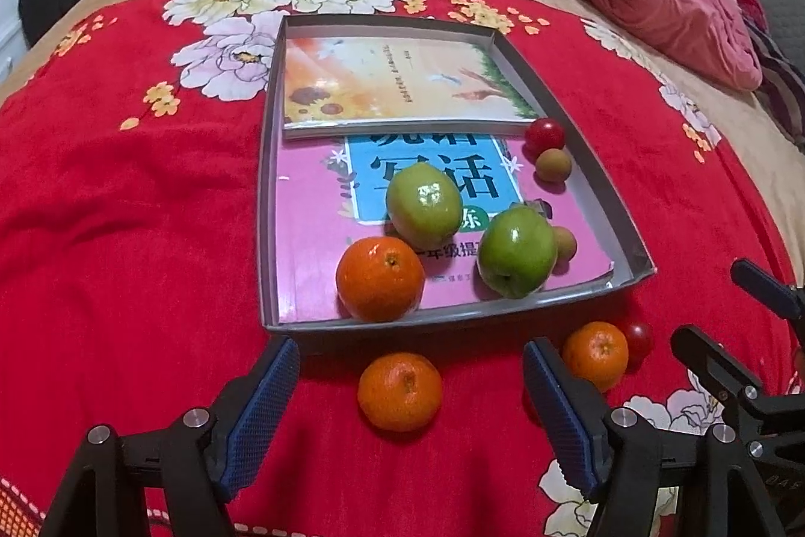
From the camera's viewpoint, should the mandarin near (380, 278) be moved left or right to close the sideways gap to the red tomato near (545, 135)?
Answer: right
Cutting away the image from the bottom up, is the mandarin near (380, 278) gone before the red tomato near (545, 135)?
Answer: yes
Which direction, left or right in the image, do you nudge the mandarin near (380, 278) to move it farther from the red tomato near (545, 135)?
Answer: left
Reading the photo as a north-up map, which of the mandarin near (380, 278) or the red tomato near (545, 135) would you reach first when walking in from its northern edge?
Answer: the red tomato
